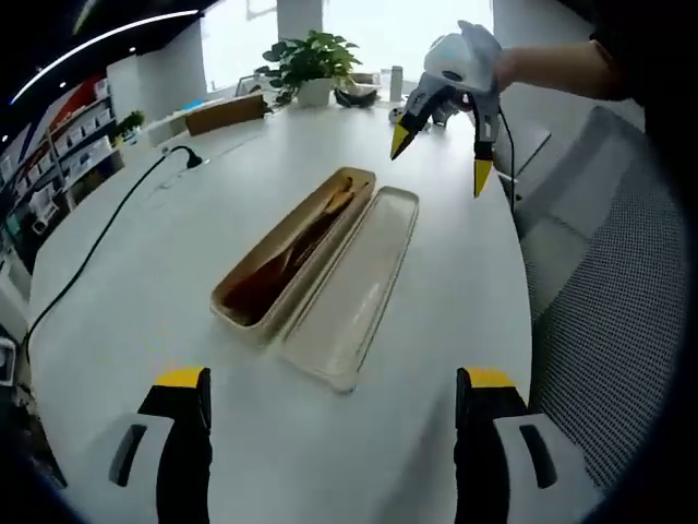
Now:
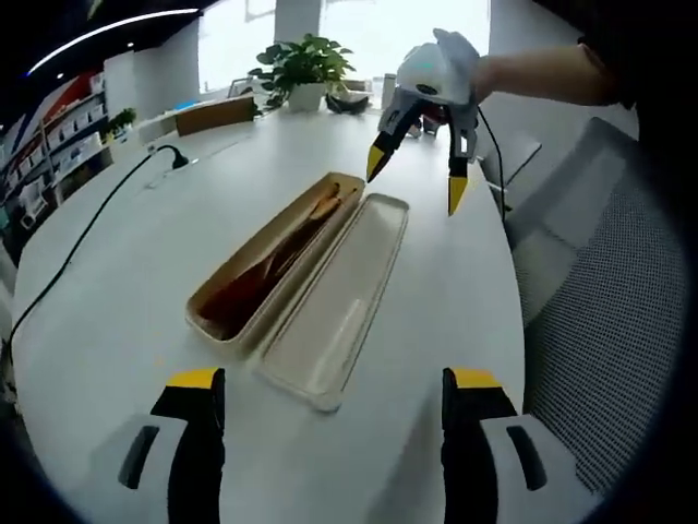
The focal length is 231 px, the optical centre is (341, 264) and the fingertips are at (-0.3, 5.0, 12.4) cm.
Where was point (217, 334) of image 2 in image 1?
[241, 321]
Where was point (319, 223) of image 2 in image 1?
[333, 216]
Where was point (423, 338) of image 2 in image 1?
[434, 326]
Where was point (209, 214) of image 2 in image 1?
[226, 211]
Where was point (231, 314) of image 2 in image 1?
[253, 303]
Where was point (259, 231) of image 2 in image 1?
[277, 226]
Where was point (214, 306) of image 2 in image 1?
[236, 295]
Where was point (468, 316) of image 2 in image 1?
[477, 306]
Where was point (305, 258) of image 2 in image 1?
[322, 249]
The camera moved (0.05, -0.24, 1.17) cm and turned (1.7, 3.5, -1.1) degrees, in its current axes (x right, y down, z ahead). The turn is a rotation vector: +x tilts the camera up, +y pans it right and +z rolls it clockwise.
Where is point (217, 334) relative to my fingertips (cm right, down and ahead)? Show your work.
Match in image 1: (241, 321)
Lens distortion: too large to triangulate
Depth ≈ 13.3 cm
Right of the camera ≈ -8.2 cm
Down from the camera ≈ 4.7 cm
Offset = (right, down, depth) − fingertips = (-8.2, 4.7, 13.3) − (-0.3, 5.0, 12.4) = (-7.9, -0.3, 0.9) cm
Is that point where the fingertips would close? no
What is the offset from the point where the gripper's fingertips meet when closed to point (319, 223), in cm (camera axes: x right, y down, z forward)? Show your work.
Match in image 1: (333, 216)
Lens distortion: small
Without the rotation = (333, 216) rotated by (-1.7, -3.5, 1.1) degrees = (320, 223)
Parallax in x = 320 − 319 = 1 px, too small to triangulate
Depth ≈ 21.8 cm
Right of the camera = (x − centre x) × depth ÷ focal length = (319 − 341) × 21.8 ÷ 231 = -2.1 cm
Down from the camera = (y − centre y) × depth ÷ focal length = (223 − 264) × 21.8 ÷ 231 = -3.9 cm
Offset = (right, down, depth) − fingertips = (-2.1, -3.9, 21.8) − (-0.3, 5.0, 12.4) = (-1.8, -8.9, 9.4) cm
Is that point where the fingertips would close? no
